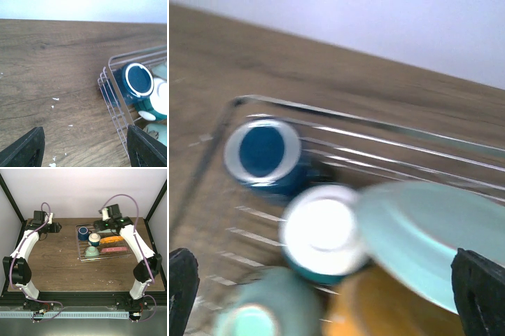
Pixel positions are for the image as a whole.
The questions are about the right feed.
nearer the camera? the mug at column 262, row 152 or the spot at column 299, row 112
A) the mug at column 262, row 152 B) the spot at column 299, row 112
A
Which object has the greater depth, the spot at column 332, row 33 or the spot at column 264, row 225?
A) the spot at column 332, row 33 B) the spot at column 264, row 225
A
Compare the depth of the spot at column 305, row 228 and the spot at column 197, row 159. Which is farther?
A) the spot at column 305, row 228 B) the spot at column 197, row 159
B
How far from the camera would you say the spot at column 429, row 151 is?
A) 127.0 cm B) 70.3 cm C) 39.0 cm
C
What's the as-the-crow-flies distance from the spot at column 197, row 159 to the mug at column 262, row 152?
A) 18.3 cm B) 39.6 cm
A
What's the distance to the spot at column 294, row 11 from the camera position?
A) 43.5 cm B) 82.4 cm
A
